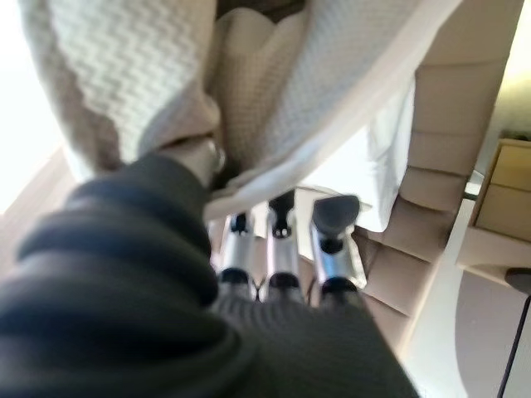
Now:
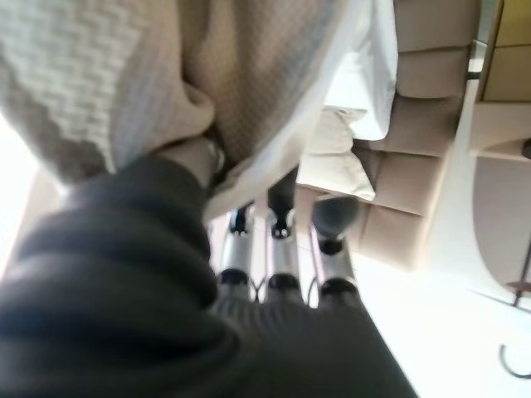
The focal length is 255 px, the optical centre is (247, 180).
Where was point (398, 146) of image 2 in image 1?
[394, 242]
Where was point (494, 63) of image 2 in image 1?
[487, 196]
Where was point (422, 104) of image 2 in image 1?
[420, 210]
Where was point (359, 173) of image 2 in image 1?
[355, 259]
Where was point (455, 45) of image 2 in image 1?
[455, 172]
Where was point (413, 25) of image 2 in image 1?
[424, 149]
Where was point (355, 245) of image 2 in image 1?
hidden
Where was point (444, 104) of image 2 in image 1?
[439, 216]
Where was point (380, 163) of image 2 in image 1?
[375, 254]
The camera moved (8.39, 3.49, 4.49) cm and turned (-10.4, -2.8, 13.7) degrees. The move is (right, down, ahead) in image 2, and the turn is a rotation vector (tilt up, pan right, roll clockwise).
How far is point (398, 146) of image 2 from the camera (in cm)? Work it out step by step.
Match in image 1: (394, 242)
Lens distortion: small
Without the rotation = (394, 242) rotated by (10.4, 2.8, -13.7) degrees = (414, 158)
Parallax in x = 414 − 398 = 16 px
Pixels from centre = 414 − 247 = 167 px
Depth = (focal length × move right − pixels from centre × move ahead) / parallax = (255 × 8.39 − 167 × 4.49) / 16 = (2139.45 − 749.83) / 16 = 1389.62 / 16 = 86.9 cm
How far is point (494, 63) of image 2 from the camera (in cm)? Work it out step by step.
Match in image 1: (487, 196)
Lens distortion: too large to triangulate
Depth by eye ≈ 59.6 cm
